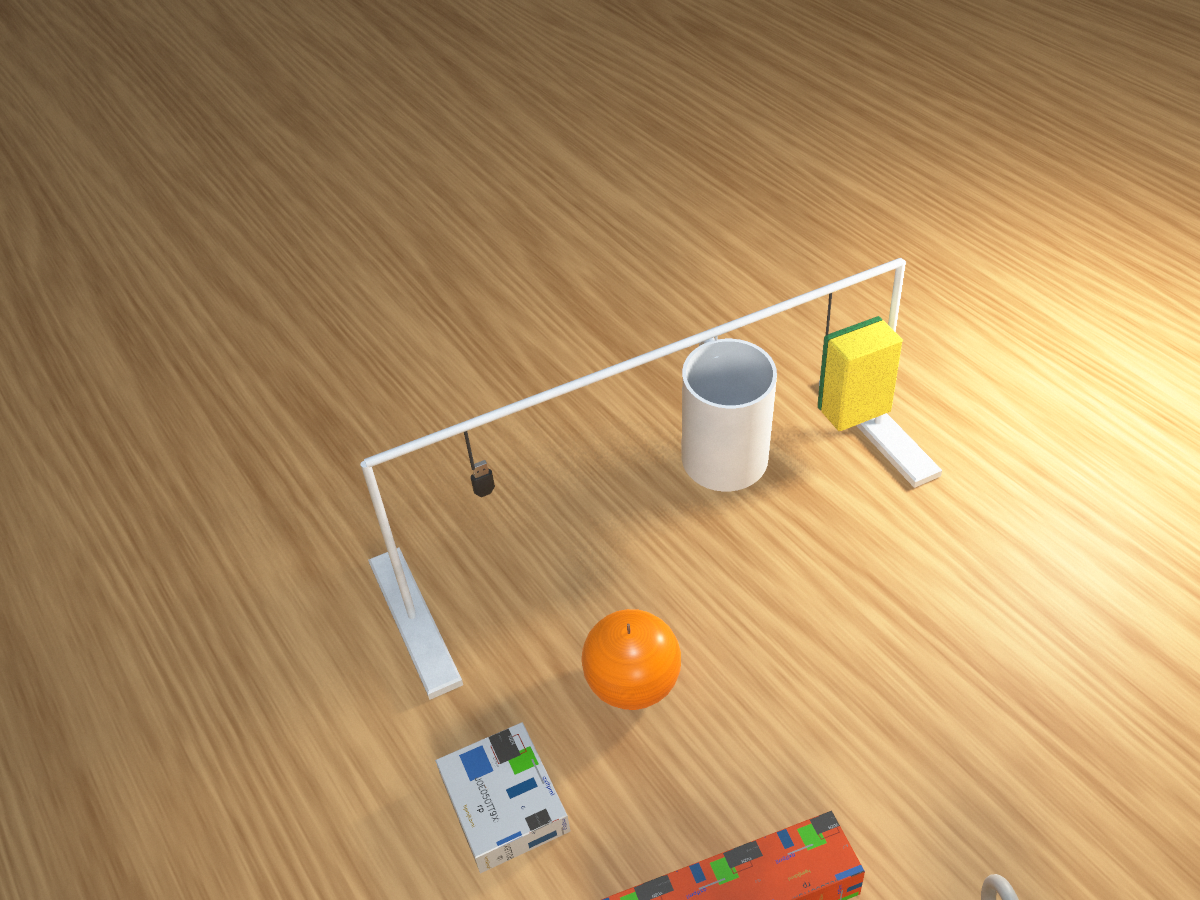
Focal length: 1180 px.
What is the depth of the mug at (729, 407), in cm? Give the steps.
Real span: about 12.7 cm
Edge pixels: (729, 339), (729, 490)
Span in pixels = 490 - 339 = 151 px
Distance = focal length * real span / span in pixels = 1180 * 12.7 / 151 = 99.2 cm
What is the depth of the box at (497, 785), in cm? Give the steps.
Real span: about 9.2 cm
Edge pixels: (478, 741), (527, 851)
Span in pixels = sqrt((527 - 478)^2 + (851 - 741)^2) = 120 px
Distance = focal length * real span / span in pixels = 1180 * 9.2 / 120 = 90.5 cm
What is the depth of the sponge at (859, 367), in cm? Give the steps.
Real span: about 9.5 cm
Edge pixels: (854, 425), (864, 321)
Span in pixels = sqrt((864 - 854)^2 + (425 - 321)^2) = 104 px
Distance = focal length * real span / span in pixels = 1180 * 9.5 / 104 = 107.8 cm
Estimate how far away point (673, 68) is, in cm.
166.7
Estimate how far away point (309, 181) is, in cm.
152.9
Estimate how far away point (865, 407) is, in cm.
105.5
